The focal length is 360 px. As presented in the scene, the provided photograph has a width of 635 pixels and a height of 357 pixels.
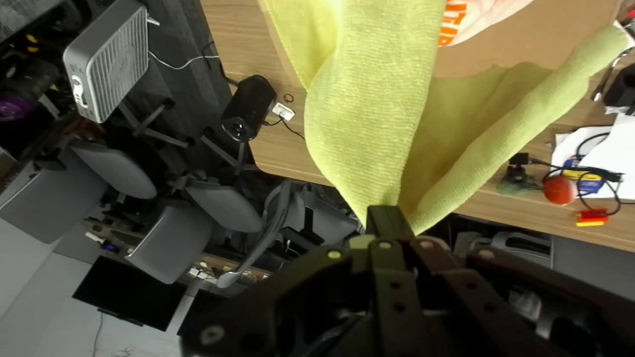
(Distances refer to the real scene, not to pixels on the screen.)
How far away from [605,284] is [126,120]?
9.871ft

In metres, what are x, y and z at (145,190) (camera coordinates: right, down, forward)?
(-1.233, 0.072, 2.588)

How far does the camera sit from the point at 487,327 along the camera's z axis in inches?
3.18

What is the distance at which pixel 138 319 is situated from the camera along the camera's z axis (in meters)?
2.910

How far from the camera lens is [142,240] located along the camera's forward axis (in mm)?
2271

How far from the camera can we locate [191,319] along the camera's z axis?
9.430 feet

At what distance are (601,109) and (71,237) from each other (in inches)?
161.37

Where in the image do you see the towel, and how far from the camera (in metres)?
(369, 109), 0.179 metres

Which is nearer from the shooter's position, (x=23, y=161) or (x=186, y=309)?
(x=23, y=161)

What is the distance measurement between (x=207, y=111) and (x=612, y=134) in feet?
7.478

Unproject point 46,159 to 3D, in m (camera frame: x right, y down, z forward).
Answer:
(-1.688, -0.131, 2.254)

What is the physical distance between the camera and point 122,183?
8.453 ft

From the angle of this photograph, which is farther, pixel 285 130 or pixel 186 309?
pixel 186 309

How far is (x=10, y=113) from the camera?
2178 mm

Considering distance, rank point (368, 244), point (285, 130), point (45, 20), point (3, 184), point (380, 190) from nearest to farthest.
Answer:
point (368, 244)
point (380, 190)
point (285, 130)
point (45, 20)
point (3, 184)

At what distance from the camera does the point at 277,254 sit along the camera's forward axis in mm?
2458

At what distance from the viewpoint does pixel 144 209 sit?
3.141m

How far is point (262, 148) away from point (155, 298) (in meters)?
2.298
